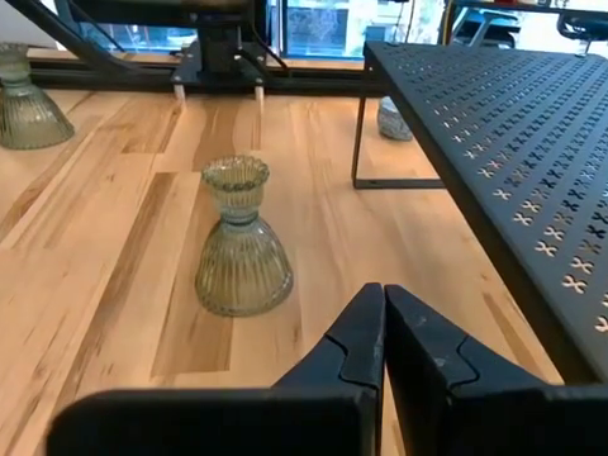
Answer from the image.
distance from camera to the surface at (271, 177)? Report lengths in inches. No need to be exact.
roughly 17 inches
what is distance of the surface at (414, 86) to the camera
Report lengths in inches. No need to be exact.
roughly 10 inches
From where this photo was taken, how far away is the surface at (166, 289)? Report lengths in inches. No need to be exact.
roughly 12 inches
